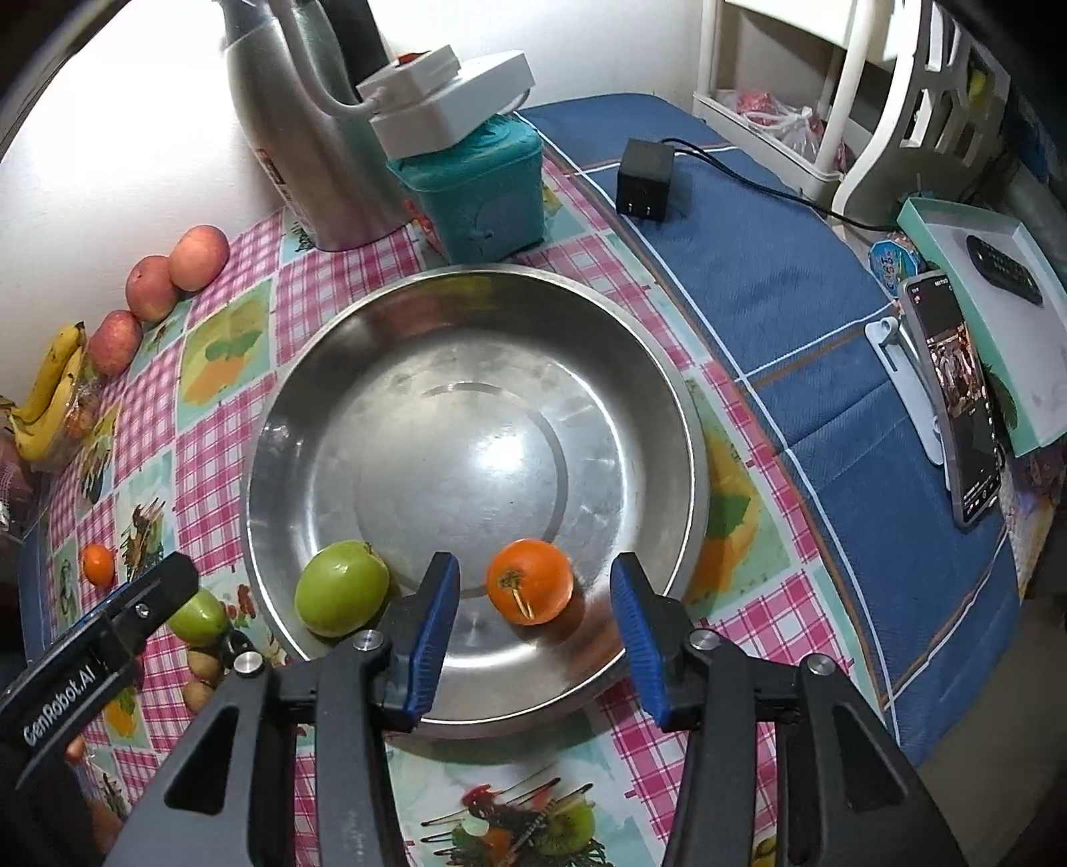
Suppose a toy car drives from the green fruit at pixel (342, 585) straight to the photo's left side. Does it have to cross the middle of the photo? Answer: no
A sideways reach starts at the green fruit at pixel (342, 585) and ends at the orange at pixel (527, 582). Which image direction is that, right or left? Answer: right
